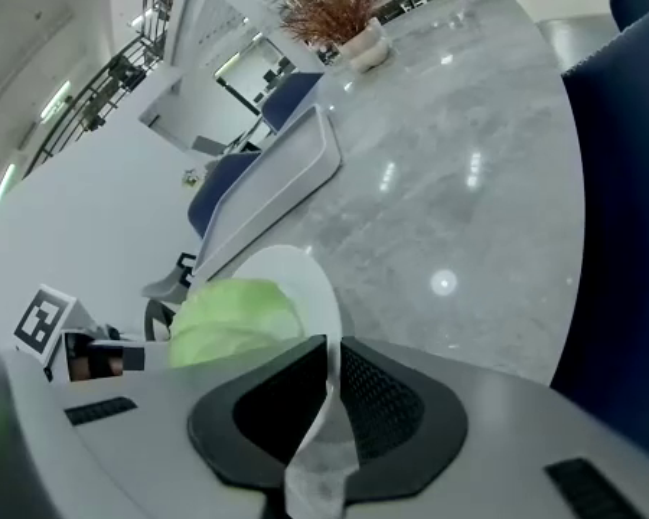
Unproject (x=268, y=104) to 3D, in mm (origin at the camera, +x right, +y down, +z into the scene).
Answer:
(-222, -590, 703)

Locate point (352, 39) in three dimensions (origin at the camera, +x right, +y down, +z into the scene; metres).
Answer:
(0.052, -0.434, 0.304)

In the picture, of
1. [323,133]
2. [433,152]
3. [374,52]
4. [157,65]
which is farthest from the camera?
[157,65]

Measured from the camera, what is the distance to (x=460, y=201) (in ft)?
0.44

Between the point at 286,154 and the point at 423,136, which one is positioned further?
the point at 286,154

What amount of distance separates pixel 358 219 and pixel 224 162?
682 millimetres

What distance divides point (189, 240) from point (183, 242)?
0.08 meters

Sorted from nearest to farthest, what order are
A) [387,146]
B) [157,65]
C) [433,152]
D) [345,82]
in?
[433,152] < [387,146] < [345,82] < [157,65]

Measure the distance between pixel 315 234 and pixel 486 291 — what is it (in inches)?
6.72

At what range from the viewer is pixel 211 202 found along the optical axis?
2.118 feet

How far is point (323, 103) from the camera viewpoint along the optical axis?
0.45 meters

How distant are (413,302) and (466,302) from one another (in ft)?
0.11

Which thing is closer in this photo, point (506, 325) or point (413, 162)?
point (506, 325)

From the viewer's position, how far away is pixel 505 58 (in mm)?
134

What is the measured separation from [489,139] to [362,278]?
0.15 meters

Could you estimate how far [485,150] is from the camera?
0.13 meters

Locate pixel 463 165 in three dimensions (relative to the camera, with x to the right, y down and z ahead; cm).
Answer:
(10.8, -7.1, 14.0)

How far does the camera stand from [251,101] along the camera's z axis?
4676 mm

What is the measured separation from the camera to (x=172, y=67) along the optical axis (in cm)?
279.1

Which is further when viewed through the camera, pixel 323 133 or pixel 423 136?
pixel 323 133

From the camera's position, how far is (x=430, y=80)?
0.21 meters

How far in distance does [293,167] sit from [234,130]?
5.54 meters

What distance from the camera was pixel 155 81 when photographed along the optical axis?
2.66 meters
